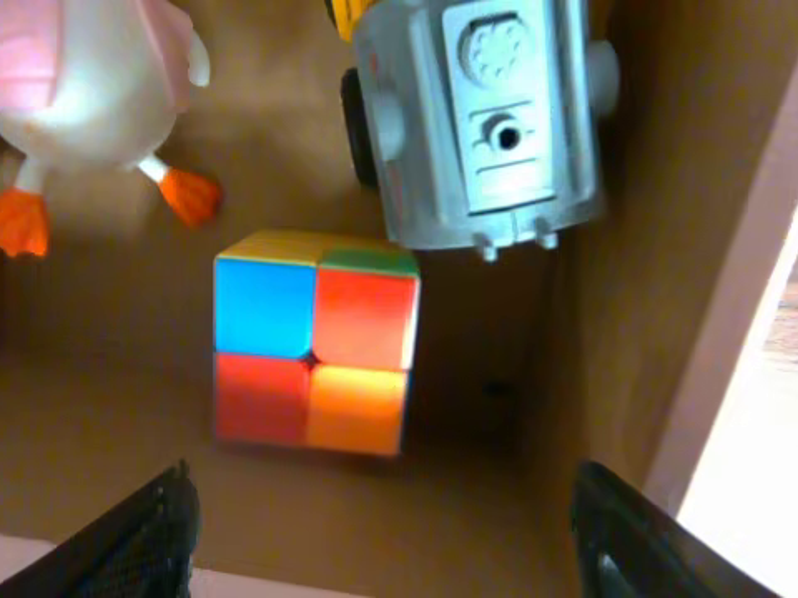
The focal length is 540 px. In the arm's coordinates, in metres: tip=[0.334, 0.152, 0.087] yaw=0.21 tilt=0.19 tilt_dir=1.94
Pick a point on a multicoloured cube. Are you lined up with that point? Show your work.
Multicoloured cube: at (318, 291)
Going straight down, the gripper lands at: (376, 393)
Offset right in the picture ~ -0.014 m
Offset up in the picture ~ 0.026 m
Picture right, in the arm's axes = (cos(yaw), sin(yaw)) = (cos(0.21), sin(0.21)) = (0.978, 0.208)
Picture up, in the arm's axes = (-sin(yaw), cos(yaw)) = (-0.208, 0.978)
Move = offset right * picture right + offset up * picture up = -0.014 * (0.978, 0.208) + 0.026 * (-0.208, 0.978) = (-0.019, 0.023) m
Target = tip + move = (0.334, 0.152) + (-0.019, 0.023) = (0.315, 0.175) m
Distance to move = sqrt((-0.019)**2 + 0.023**2) = 0.030 m
Lined up (within 0.02 m)? 0.030 >= 0.02, so no
